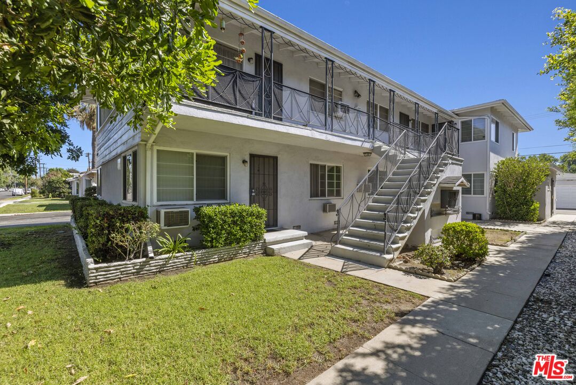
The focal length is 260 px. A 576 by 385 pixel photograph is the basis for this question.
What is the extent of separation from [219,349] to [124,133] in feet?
25.3

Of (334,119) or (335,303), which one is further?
(334,119)

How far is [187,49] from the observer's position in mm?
3102

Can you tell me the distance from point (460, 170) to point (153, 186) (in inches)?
459

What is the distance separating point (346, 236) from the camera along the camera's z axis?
7.77m

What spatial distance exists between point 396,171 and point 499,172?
1129 cm

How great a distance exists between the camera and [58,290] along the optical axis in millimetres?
4820

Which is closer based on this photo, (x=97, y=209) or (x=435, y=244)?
(x=97, y=209)

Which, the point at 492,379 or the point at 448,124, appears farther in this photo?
the point at 448,124

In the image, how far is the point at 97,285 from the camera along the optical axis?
5.14 m

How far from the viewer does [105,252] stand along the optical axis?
19.9 ft

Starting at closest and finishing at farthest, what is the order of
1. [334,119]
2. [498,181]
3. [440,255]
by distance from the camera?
[440,255] → [334,119] → [498,181]

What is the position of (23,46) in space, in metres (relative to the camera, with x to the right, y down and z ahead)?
(-2.55, -1.40, 2.49)

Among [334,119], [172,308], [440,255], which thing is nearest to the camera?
[172,308]

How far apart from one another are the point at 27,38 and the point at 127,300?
3.85 metres

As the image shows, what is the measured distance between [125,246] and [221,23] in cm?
513

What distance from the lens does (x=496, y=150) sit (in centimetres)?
1767

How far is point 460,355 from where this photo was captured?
3.02 meters

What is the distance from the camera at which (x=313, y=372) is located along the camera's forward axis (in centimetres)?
277

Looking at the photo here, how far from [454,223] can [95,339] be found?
8307 millimetres

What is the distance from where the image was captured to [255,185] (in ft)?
29.7

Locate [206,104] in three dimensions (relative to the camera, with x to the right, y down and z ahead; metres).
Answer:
(-2.08, -2.23, 6.56)

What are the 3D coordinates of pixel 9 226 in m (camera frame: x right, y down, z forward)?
(-13.61, 1.68, 12.60)
